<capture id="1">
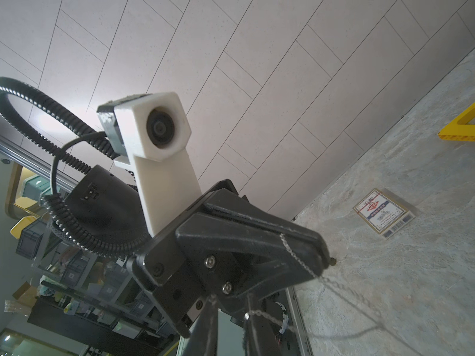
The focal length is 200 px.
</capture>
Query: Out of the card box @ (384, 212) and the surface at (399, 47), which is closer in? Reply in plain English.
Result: In the depth comparison of the card box @ (384, 212) and the surface at (399, 47), the closer one is the card box @ (384, 212).
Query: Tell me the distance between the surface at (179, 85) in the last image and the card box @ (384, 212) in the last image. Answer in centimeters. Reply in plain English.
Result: Between the surface at (179, 85) in the last image and the card box @ (384, 212) in the last image, the distance is 57.4 cm.
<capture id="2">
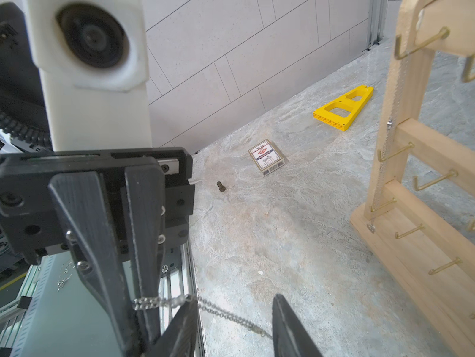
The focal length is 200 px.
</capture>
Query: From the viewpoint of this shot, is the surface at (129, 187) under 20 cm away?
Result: yes
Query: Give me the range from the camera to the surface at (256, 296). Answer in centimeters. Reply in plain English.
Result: The estimated depth of the surface at (256, 296) from the camera is 33.6 cm.
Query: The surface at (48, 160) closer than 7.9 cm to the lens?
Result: no
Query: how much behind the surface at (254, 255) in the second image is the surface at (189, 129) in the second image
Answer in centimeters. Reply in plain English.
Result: The depth of the surface at (189, 129) in the second image minus the depth of the surface at (254, 255) in the second image comes out to 32.3 cm.
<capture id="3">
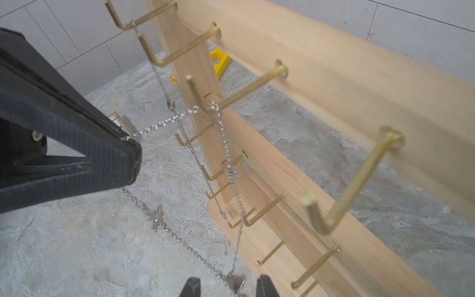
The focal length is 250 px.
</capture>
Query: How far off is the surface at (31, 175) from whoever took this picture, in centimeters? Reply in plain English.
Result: The surface at (31, 175) lies at roughly 10.7 cm from the camera.
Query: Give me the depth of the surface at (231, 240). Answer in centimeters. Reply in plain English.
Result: The surface at (231, 240) appears at a camera distance of 32.3 cm.
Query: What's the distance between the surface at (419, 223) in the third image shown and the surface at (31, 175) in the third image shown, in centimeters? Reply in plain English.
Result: The actual distance between the surface at (419, 223) in the third image shown and the surface at (31, 175) in the third image shown is close to 37.6 cm.
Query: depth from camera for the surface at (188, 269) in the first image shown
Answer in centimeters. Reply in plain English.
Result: The surface at (188, 269) in the first image shown has a depth from the camera of 13.6 cm.
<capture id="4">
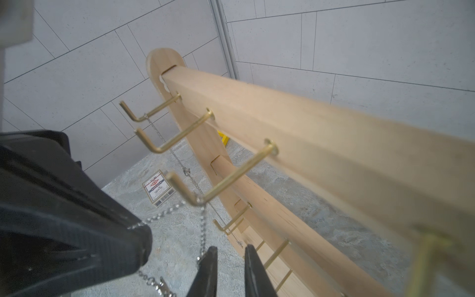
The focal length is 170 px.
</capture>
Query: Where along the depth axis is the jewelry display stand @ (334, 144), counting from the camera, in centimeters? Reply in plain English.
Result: The range from the camera to the jewelry display stand @ (334, 144) is 4.0 cm.
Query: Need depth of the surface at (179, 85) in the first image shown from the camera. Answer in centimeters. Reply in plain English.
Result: The scene depth at the surface at (179, 85) in the first image shown is 57.5 cm.
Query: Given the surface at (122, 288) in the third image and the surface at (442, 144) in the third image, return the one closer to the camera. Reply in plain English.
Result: Between the surface at (122, 288) in the third image and the surface at (442, 144) in the third image, the one closer to the camera is the surface at (442, 144) in the third image.
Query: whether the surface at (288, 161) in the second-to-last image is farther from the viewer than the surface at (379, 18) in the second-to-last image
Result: no
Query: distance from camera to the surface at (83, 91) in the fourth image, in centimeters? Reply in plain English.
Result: The range from the camera to the surface at (83, 91) in the fourth image is 47.8 cm.
